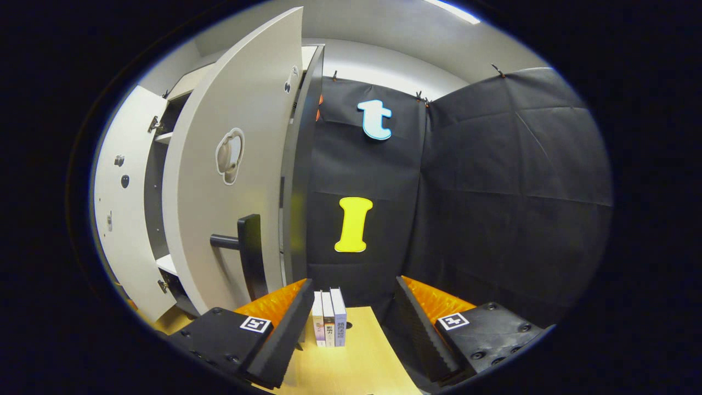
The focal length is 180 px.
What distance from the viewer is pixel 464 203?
605 millimetres

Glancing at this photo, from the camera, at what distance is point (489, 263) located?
0.443 metres

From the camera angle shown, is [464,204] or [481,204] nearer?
[481,204]

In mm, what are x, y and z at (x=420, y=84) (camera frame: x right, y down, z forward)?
(463, -904, 853)

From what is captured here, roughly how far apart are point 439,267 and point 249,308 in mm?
806

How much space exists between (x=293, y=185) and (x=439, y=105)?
3.020 feet

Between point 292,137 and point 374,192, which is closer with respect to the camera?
point 292,137

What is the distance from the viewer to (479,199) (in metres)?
0.538

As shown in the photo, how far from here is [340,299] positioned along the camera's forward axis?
1.587 feet

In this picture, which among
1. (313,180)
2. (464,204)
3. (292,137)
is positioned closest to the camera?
(292,137)

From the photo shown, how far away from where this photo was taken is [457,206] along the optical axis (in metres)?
0.644

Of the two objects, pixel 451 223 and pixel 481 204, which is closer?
pixel 481 204

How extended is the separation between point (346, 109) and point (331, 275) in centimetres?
93.9

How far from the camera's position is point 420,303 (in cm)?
9.1

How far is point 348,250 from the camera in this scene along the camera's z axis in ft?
2.677

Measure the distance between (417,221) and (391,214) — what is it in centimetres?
15.7

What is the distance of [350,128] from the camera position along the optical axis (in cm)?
76.7

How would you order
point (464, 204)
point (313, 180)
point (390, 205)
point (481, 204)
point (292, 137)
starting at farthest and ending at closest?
point (390, 205) → point (313, 180) → point (464, 204) → point (481, 204) → point (292, 137)

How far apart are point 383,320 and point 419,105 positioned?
162.4 cm

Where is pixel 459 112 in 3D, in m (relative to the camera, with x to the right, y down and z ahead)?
(0.514, -0.486, 0.607)

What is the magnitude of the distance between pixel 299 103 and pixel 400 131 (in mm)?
697

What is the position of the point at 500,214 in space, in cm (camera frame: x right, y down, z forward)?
(51.2, 4.7, 43.8)

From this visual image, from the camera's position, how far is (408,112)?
852 mm
